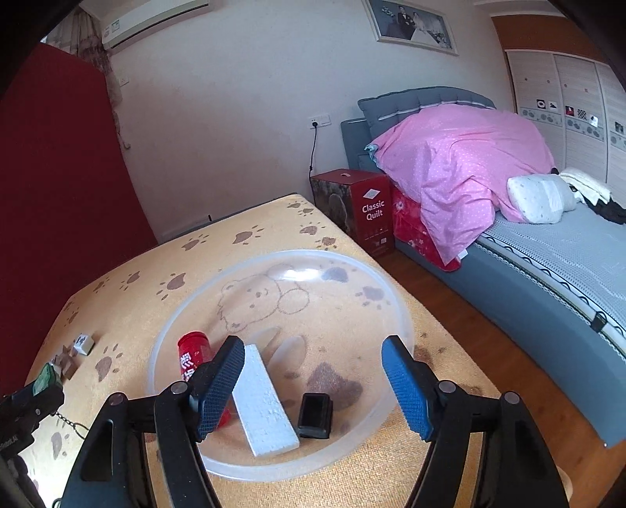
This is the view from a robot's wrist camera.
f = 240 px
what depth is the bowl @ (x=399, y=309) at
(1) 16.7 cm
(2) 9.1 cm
1
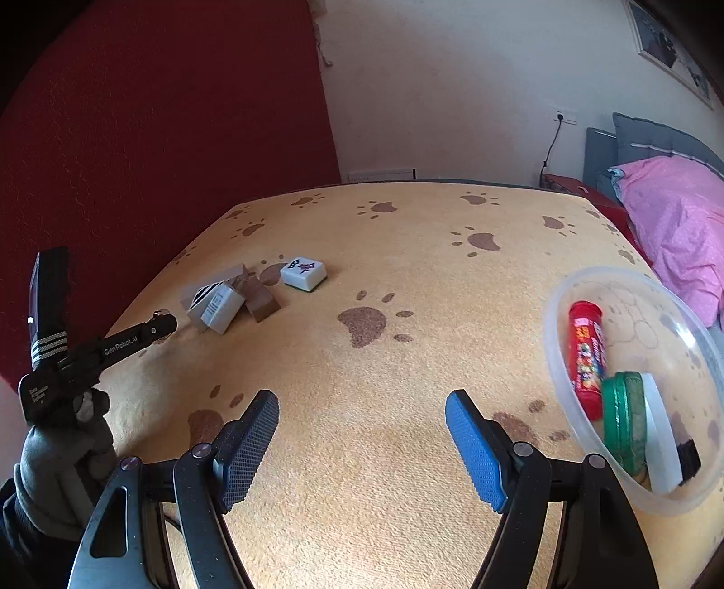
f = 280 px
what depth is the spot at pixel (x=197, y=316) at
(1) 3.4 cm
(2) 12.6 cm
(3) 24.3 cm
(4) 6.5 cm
3
